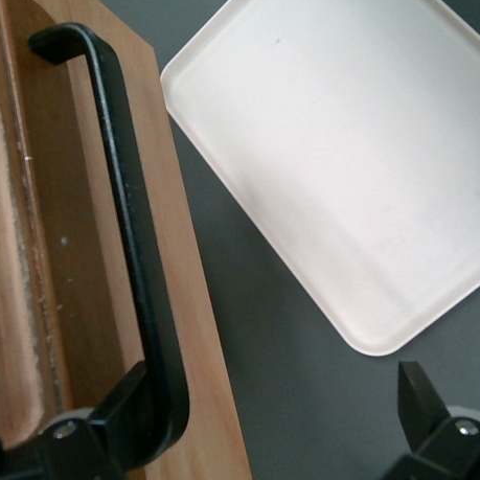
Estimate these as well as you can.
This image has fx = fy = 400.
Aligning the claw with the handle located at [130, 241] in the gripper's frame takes 2 inches left and 2 inches up.
